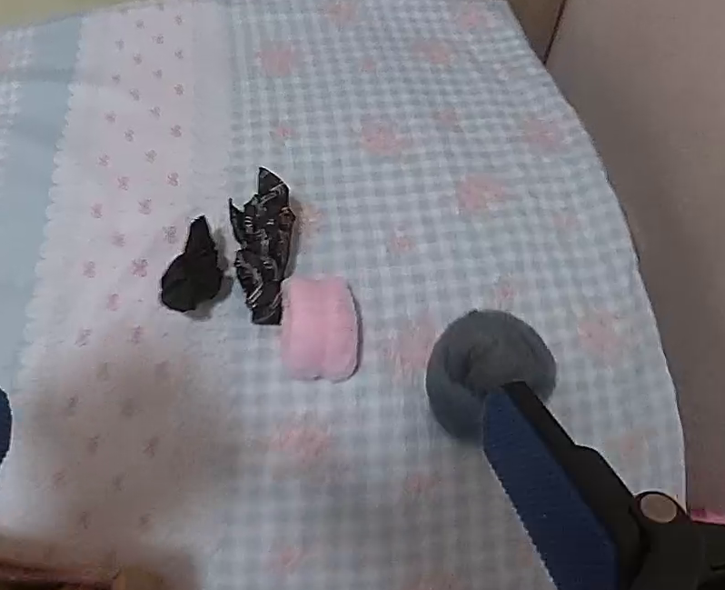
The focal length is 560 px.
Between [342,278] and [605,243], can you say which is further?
[605,243]

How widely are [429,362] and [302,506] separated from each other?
13.3 cm

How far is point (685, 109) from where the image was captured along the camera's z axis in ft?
1.771

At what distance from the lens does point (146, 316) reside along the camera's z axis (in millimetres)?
422

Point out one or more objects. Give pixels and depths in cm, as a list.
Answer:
- pink roll (320, 328): 39.6 cm
- grey-blue sock ball (490, 367): 36.2 cm

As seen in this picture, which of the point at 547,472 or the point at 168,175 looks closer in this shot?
the point at 547,472

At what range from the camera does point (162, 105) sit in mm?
518

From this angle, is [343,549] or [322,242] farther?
[322,242]

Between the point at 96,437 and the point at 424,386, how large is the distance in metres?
0.249

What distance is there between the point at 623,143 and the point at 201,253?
0.576m

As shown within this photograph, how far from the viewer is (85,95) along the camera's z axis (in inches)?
20.38

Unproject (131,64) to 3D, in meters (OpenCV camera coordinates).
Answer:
(-0.252, -0.257, 0.543)

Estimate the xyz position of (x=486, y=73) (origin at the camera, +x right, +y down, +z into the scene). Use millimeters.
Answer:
(147, -239, 576)

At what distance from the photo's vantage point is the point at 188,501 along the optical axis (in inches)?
14.31

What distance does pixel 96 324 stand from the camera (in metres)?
0.414

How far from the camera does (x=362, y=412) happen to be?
0.405 meters

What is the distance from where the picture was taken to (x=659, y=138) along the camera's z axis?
0.602 meters

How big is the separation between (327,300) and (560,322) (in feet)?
0.645
